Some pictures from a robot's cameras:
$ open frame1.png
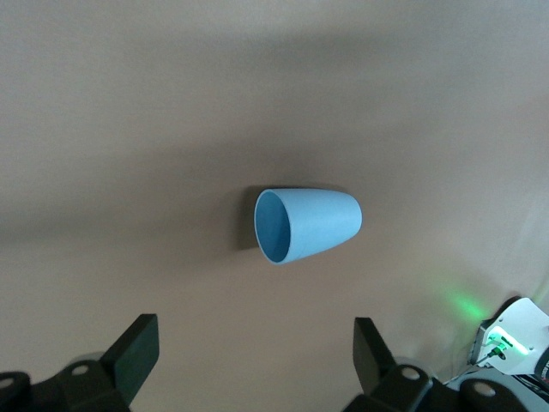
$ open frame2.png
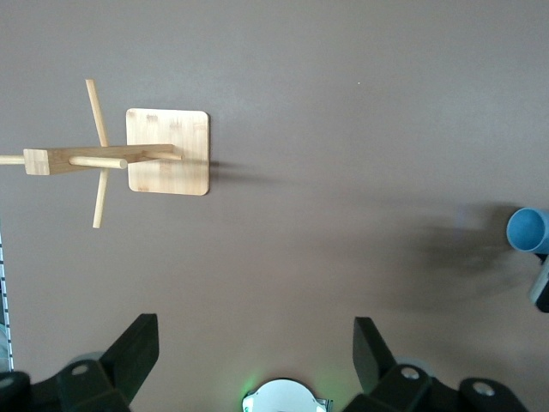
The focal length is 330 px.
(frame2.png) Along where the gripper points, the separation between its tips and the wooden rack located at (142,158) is 357 millimeters.
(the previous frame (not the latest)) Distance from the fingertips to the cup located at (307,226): 167 millimeters.
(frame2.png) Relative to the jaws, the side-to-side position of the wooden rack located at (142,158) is 198 millimeters left.
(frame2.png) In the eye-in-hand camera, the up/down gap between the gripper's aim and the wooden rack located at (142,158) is 110 millimeters up.
